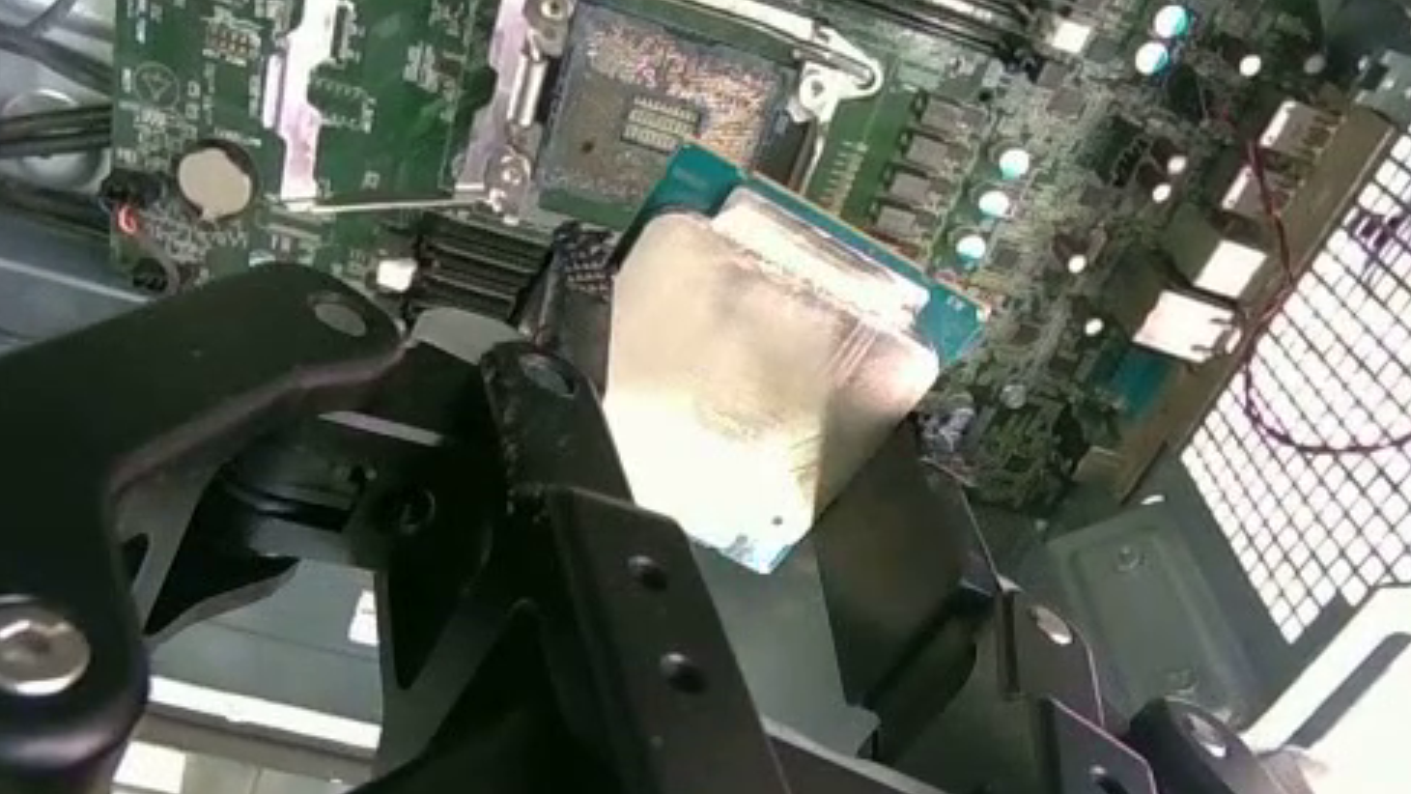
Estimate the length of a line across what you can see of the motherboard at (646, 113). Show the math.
Actual size ~ 31.0 cm
Endpoints: (116, 89), (1305, 144)
Apparent size = sqrt((1305 - 116)**2 + (144 - 89)**2) = 1190 px
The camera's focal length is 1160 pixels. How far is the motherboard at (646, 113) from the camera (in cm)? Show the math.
Distance from the camera = focal length * actual size / apparent size = 1160 * 31.0 / 1190 = 30.2 cm
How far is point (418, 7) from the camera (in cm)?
29.1
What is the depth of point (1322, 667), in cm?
23.5
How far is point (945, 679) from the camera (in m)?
0.116
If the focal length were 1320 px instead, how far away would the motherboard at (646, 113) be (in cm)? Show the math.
Distance from the camera = focal length * actual size / apparent size = 1320 * 31.0 / 1190 = 34.4 cm
